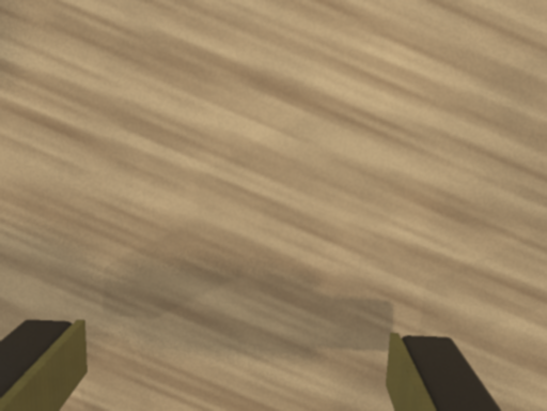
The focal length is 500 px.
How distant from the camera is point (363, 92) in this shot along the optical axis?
134 mm

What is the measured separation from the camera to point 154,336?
0.471 ft

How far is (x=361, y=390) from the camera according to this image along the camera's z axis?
0.143 m

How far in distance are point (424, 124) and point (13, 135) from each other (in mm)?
112

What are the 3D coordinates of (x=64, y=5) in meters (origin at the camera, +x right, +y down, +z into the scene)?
(-0.055, -0.053, 0.134)

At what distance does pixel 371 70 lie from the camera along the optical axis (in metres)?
0.133

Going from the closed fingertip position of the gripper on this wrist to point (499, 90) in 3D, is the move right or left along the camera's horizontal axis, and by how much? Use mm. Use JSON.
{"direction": "right", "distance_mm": 68}

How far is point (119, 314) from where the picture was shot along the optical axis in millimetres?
143

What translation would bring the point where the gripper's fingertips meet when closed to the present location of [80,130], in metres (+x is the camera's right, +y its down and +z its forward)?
(-0.043, -0.057, 0.013)

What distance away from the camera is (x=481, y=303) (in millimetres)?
139

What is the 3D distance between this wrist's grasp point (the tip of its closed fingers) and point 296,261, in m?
0.030

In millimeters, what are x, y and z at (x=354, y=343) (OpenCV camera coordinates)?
(23, 39, 142)

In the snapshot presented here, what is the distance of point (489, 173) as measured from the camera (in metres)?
0.135

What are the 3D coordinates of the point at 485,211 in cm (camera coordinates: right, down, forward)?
(5.7, 0.2, 13.6)

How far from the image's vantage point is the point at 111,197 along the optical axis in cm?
13.9

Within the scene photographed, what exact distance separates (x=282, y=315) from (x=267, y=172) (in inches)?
1.58

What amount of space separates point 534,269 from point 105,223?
0.119m

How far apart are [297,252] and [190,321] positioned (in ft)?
0.119

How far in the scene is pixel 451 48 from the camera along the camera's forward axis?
131 millimetres

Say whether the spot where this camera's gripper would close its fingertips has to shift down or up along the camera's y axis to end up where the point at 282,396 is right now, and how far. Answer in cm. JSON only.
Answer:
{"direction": "down", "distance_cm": 1.8}

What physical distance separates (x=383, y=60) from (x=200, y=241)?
0.226 feet
